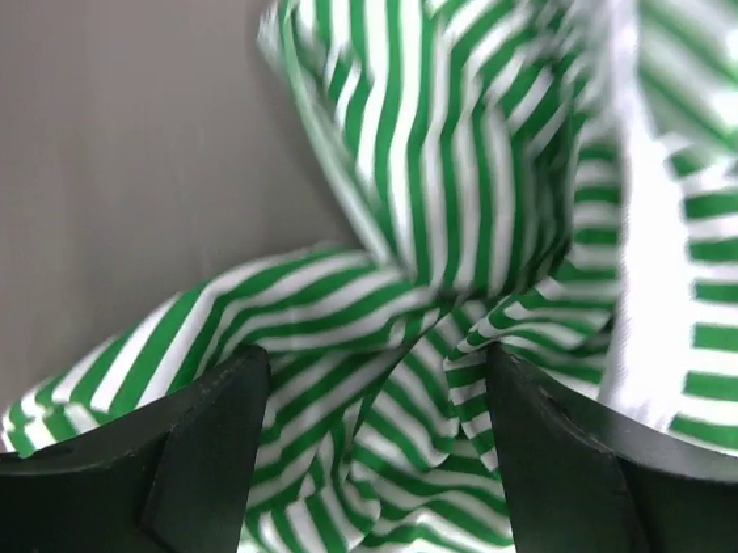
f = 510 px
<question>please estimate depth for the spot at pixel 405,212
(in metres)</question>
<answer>Approximately 0.144 m.</answer>
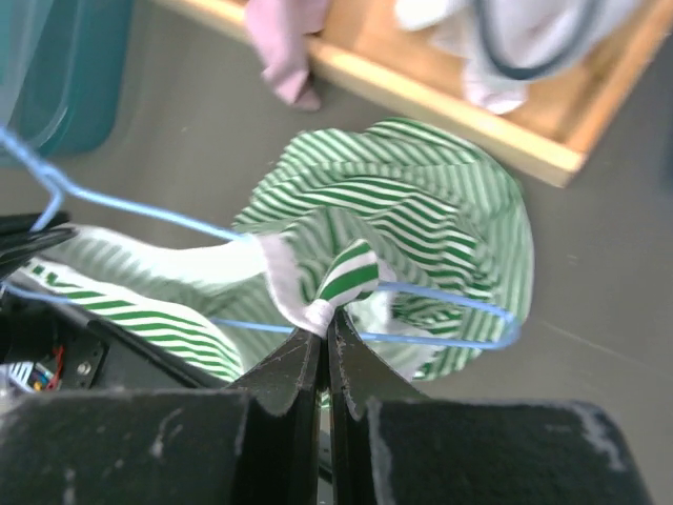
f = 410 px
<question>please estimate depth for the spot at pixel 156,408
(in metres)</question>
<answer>Approximately 0.033 m.</answer>
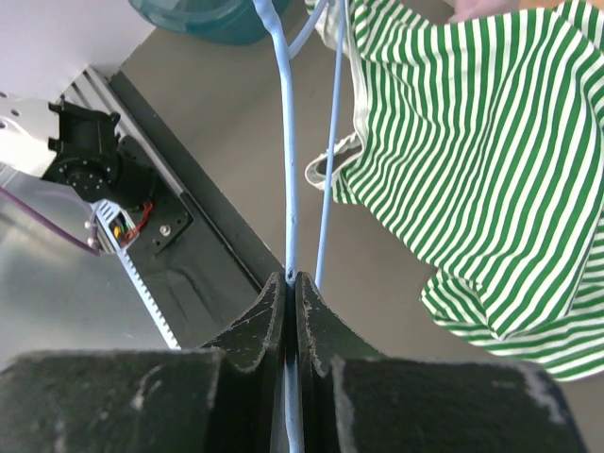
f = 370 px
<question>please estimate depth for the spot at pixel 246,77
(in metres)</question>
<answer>Approximately 0.503 m.</answer>
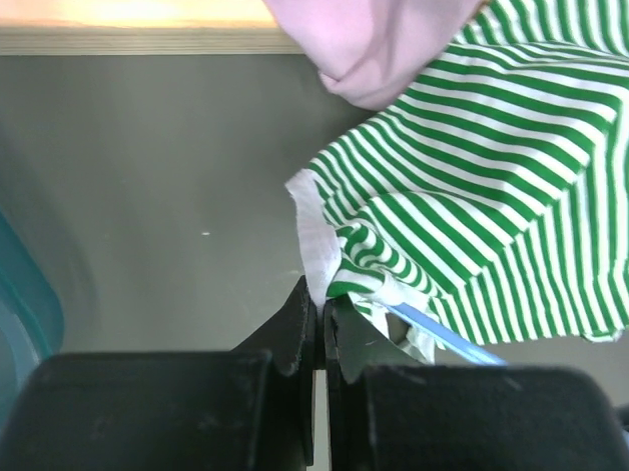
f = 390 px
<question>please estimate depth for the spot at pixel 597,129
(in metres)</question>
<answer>Approximately 0.176 m.</answer>
